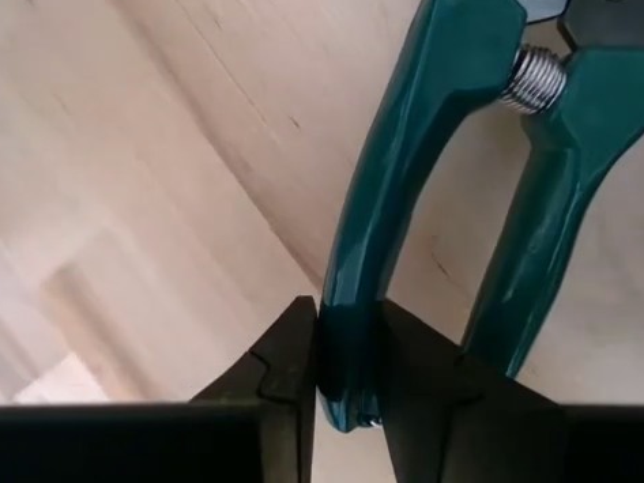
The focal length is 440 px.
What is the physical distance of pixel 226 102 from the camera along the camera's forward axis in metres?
0.12

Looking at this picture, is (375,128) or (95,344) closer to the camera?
(375,128)

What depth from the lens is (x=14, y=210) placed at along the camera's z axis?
0.487ft

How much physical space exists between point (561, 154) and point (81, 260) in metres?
0.14

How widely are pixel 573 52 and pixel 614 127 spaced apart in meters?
0.02

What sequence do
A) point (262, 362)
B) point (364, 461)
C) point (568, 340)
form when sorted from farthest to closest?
1. point (364, 461)
2. point (568, 340)
3. point (262, 362)

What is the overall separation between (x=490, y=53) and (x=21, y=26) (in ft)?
0.46

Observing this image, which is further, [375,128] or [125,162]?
[125,162]

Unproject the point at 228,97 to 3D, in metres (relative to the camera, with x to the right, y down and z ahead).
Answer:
(-0.027, -0.041, 0.124)

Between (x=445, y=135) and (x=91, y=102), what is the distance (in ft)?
0.36

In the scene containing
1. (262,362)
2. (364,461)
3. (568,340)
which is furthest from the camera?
(364,461)

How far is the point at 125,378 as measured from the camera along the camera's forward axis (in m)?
0.15

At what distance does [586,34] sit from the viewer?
86 millimetres

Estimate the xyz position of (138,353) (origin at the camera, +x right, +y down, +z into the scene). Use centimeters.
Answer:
(-6.4, 3.9, 15.0)

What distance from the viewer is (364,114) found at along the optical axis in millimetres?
117

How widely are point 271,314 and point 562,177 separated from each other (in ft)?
0.28

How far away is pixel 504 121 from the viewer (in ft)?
0.36

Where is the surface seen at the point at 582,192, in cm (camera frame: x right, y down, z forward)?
(5.1, -1.0, 8.8)

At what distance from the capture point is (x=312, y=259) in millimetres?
129

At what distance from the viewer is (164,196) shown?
0.442 feet

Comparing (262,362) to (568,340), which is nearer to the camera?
(262,362)

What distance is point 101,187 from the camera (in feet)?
0.46
